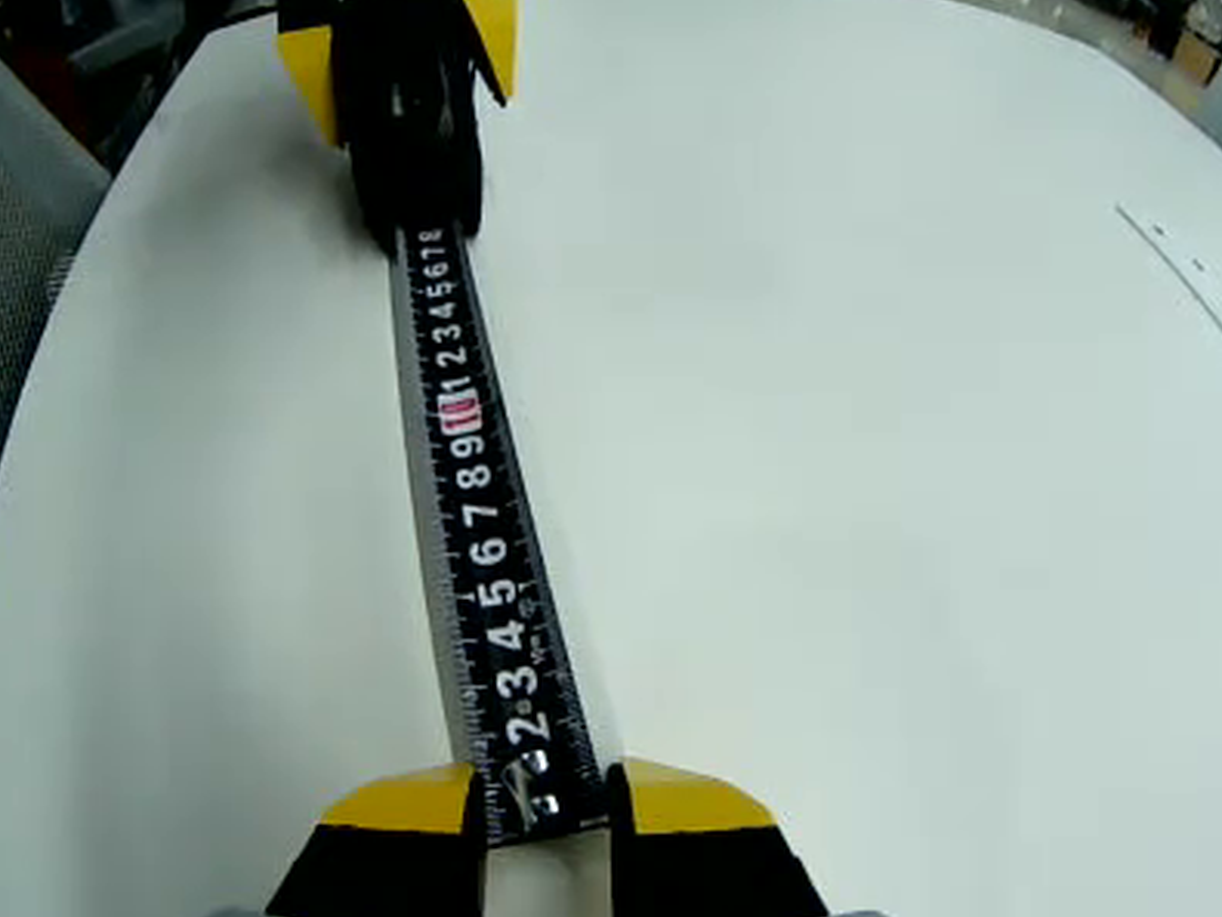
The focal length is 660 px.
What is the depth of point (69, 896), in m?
0.105
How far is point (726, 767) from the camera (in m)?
0.127
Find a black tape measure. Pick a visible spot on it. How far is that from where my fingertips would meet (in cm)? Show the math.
Where the fingertips would meet: pixel (549, 760), depth ≈ 12.5 cm
Black tape measure: pixel (495, 625), depth ≈ 13.4 cm
Forward = object depth - fingertip depth = 13.4 - 12.5 = 0.9 cm
Right of the fingertips ≈ -1.1 cm
Down from the fingertips ≈ -2.8 cm
Straight-line distance = sqrt(forward^2 + right^2 + down^2) = sqrt(0.9^2 + (-1.1)^2 + (-2.8)^2) = 3.1 cm
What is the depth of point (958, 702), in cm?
12.9
